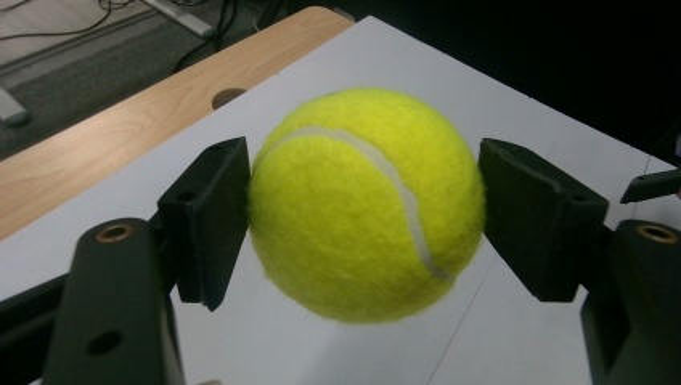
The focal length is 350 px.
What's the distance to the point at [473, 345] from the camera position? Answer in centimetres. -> 25.2 centimetres
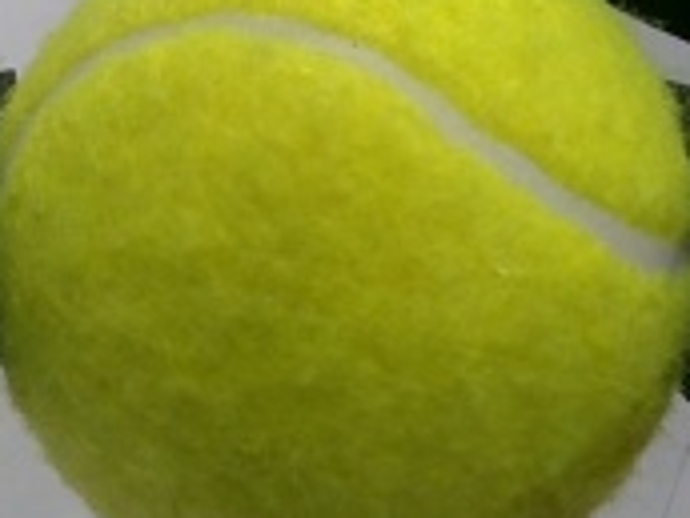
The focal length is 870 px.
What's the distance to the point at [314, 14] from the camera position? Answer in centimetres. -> 5.2 centimetres
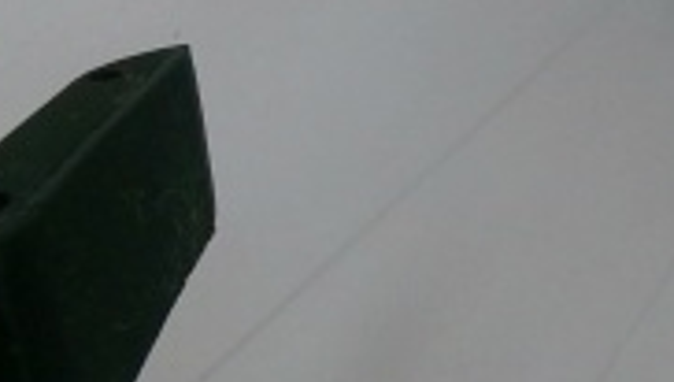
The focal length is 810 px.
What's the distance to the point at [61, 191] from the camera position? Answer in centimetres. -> 7.4 centimetres
